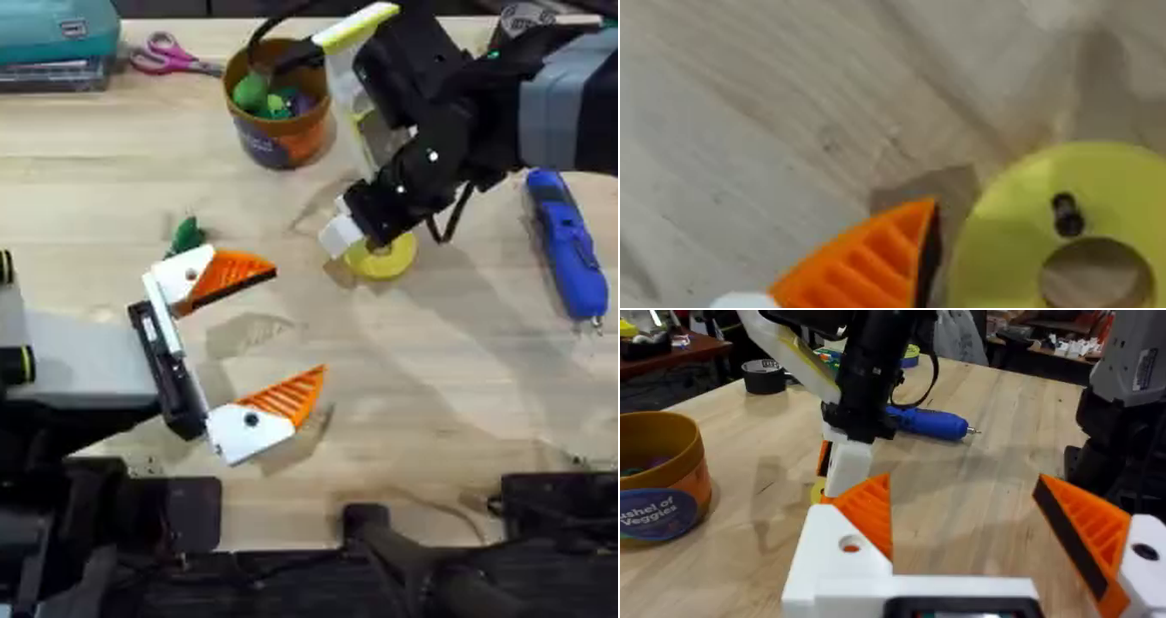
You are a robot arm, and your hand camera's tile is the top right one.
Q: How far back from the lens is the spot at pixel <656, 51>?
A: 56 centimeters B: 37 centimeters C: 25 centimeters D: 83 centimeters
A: C
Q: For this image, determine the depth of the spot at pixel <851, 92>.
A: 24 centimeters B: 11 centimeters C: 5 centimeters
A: A
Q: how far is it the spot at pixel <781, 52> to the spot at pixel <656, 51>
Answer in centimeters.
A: 4 centimeters
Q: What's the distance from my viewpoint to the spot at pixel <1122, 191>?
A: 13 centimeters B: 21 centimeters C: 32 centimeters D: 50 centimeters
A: B
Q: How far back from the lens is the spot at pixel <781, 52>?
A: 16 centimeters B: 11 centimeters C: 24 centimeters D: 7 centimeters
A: C
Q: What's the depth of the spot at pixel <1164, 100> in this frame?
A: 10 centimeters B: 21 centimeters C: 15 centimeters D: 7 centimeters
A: B
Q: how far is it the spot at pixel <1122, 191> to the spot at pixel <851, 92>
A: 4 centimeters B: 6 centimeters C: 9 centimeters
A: C
